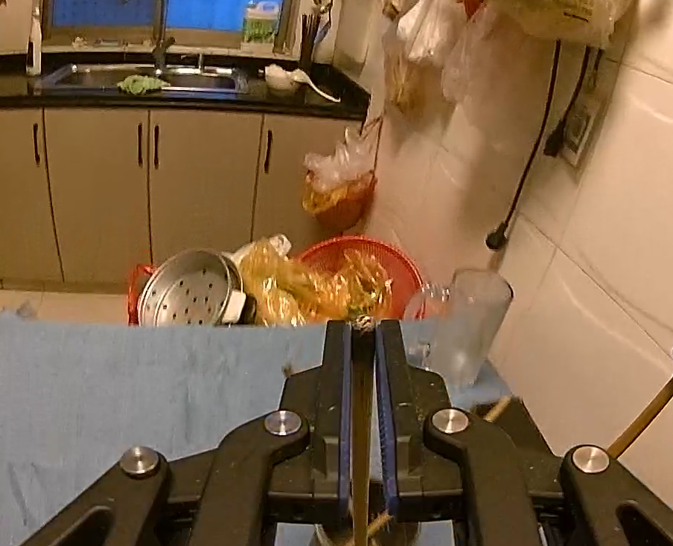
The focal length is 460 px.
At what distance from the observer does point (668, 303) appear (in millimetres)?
451

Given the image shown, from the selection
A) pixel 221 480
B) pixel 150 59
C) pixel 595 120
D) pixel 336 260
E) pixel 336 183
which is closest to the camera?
pixel 221 480

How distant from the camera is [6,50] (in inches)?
54.01

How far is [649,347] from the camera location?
481 millimetres

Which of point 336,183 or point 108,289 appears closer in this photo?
point 336,183

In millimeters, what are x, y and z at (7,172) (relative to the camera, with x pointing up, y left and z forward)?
(296, 1106, 1213)

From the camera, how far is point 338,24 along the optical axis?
5.193 ft

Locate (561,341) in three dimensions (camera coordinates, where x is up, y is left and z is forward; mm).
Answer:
(-113, -345, 642)

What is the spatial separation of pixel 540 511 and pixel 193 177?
1480 millimetres

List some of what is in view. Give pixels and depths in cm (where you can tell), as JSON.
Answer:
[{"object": "light chopstick", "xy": [651, 416]}, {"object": "metal steamer pot", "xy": [189, 301], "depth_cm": 93.4}, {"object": "blue cloth", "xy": [96, 413], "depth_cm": 44.3}, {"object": "red basket", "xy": [401, 264], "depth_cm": 100.7}, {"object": "dark chopstick", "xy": [360, 450]}]

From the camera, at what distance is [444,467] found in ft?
0.242

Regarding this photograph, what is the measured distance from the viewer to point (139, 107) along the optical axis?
4.036ft

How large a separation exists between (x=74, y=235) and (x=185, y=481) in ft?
5.356

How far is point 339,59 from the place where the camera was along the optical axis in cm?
165.1

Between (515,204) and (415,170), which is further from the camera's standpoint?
(415,170)

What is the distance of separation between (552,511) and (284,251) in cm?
99.5

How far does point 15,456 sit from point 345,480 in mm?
473

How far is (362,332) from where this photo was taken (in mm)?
119
